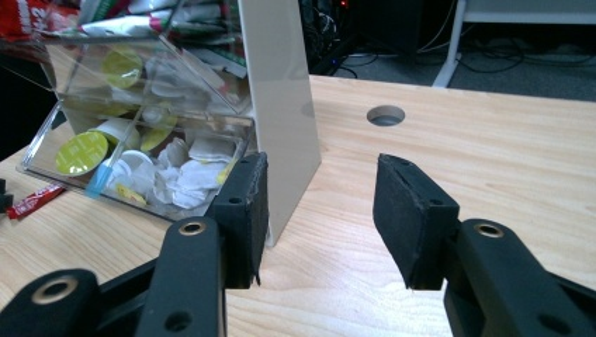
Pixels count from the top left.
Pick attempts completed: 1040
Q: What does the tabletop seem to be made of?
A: It looks like light wood or a wood-look laminate.
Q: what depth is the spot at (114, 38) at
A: 170 mm
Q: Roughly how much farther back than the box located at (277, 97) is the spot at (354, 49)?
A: 1758 mm
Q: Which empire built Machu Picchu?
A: The Inca Empire
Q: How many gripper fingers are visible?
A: Two fingers
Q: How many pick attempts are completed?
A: 1040 pick attempts have been completed.
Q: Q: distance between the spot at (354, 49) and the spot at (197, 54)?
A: 1976 mm
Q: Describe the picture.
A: Two black gripper fingers reach over a light wooden surface, with a clear-fronted organizer full of small packets and pods on the left.
